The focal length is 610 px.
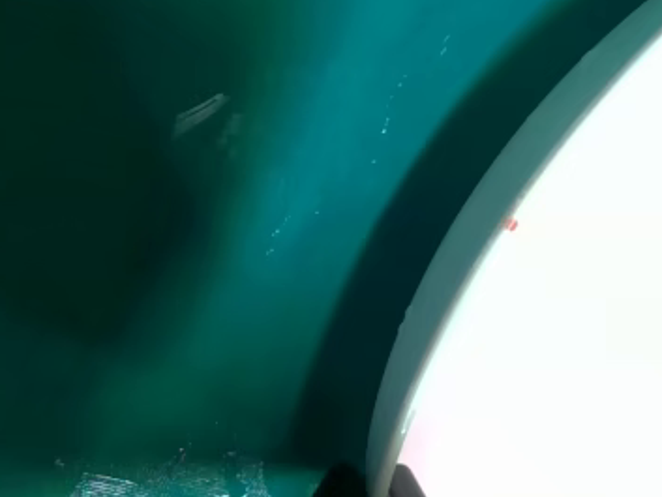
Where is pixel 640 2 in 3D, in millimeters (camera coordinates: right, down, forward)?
(44, -35, 84)

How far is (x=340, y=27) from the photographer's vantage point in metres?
0.07

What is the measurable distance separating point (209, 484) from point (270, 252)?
1.61 inches

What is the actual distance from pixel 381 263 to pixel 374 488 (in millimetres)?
32

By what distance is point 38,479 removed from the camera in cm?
8.8

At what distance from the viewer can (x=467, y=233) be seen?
8.8cm

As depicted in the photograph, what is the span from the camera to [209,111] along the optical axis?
0.247 ft

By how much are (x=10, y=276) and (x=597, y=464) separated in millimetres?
111

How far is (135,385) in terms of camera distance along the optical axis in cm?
8.6

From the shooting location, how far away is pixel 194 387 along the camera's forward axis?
89mm

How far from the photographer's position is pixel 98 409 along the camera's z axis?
86mm

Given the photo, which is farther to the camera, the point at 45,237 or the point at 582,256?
the point at 582,256

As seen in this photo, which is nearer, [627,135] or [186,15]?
[186,15]

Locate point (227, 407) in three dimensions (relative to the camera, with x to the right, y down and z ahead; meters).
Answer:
(-0.015, 0.024, 0.092)

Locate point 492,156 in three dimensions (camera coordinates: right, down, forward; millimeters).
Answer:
(23, -13, 87)

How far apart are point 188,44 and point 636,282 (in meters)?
0.08

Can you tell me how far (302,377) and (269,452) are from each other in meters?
0.01

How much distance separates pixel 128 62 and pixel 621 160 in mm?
72

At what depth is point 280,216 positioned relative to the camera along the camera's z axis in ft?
0.27

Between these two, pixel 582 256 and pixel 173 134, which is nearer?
pixel 173 134

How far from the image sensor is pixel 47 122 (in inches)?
2.81
